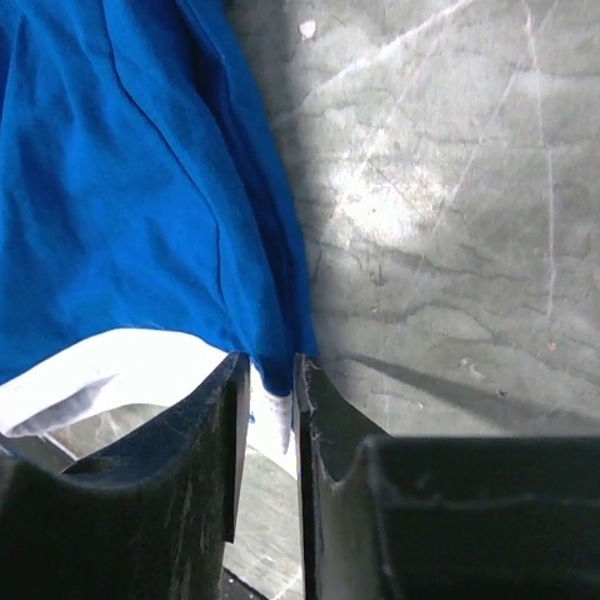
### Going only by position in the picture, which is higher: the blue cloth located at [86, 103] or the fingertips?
the blue cloth located at [86, 103]

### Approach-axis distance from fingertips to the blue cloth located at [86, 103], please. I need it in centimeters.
approximately 6 cm

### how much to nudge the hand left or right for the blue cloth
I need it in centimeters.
5 cm left

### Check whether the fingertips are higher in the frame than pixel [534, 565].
yes

